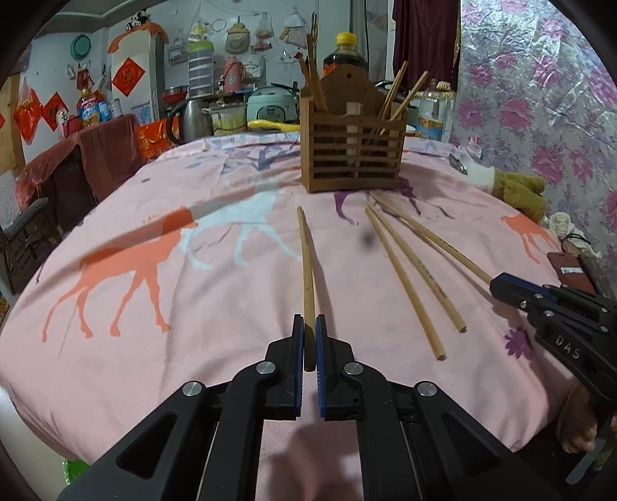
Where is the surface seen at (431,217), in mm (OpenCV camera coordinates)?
(165, -61, 288)

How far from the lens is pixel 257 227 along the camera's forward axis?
0.252m

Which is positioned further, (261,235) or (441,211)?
(441,211)

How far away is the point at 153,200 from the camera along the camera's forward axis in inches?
12.49

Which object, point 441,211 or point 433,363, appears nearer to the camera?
point 433,363

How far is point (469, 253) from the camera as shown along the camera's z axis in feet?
0.735

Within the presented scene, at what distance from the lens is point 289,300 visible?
0.176 meters

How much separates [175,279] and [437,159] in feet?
2.238

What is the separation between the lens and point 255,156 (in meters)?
0.477

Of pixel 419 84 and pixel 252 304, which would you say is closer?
pixel 252 304

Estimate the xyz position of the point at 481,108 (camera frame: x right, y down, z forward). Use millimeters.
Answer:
(566, -505, 499)

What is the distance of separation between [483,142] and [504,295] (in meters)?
0.729

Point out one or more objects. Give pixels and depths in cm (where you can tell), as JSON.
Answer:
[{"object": "rice cooker", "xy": [271, 110], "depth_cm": 79.6}, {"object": "slatted wooden holder", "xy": [353, 155], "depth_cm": 30.2}, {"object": "cloth-covered cabinet", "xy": [89, 155]}]

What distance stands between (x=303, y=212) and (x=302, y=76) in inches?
96.77

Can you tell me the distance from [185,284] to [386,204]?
25.7cm

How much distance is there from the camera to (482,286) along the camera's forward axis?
0.184 m

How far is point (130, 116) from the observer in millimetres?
1307

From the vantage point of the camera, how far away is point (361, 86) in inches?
11.18
